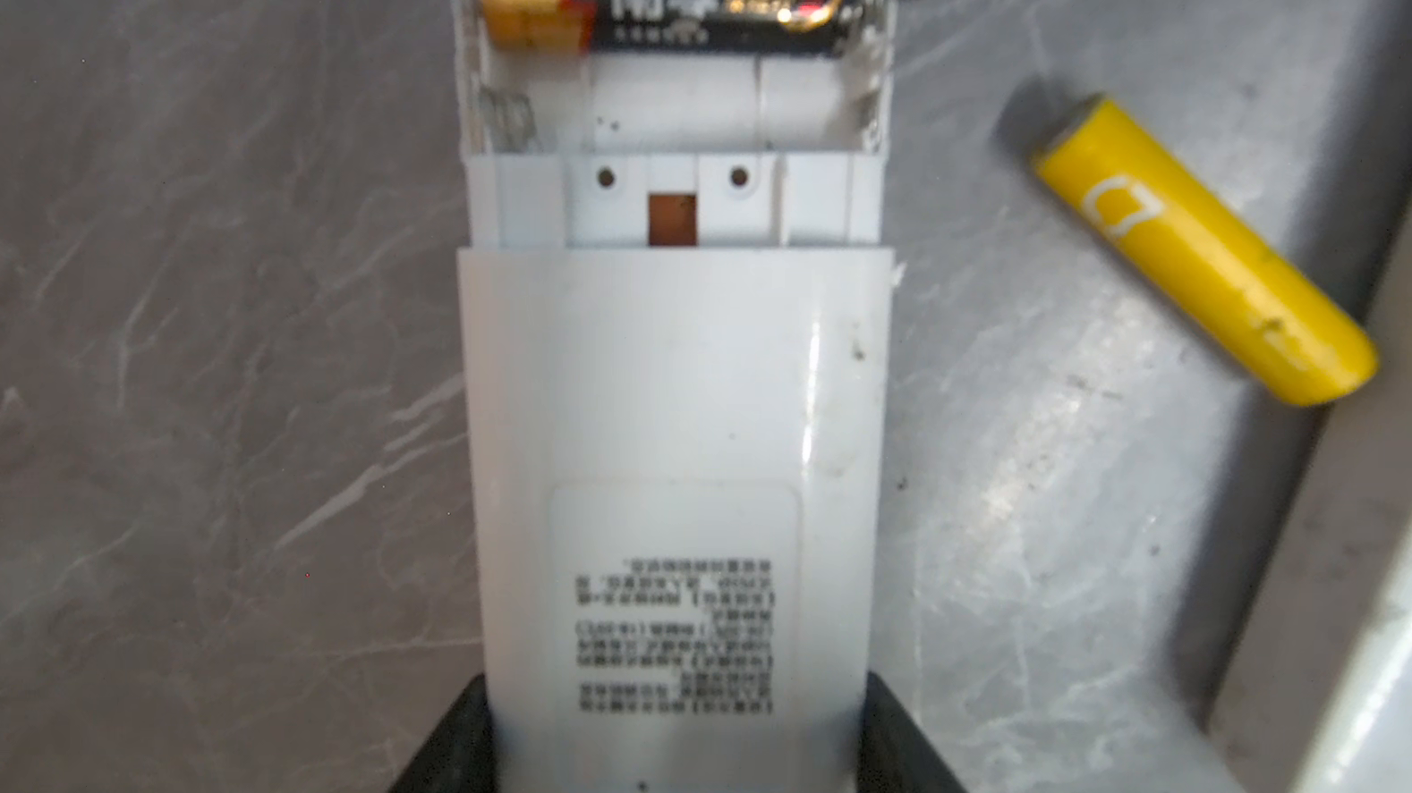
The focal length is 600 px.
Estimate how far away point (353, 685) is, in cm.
12.5
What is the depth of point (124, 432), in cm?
12.2
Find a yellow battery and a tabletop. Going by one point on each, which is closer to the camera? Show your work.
Yellow battery: at (1204, 252), depth ≈ 6.9 cm
Tabletop: at (117, 398), depth ≈ 12.1 cm
Depths: 6.9 < 12.1
Answer: yellow battery
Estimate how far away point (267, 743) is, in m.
0.135
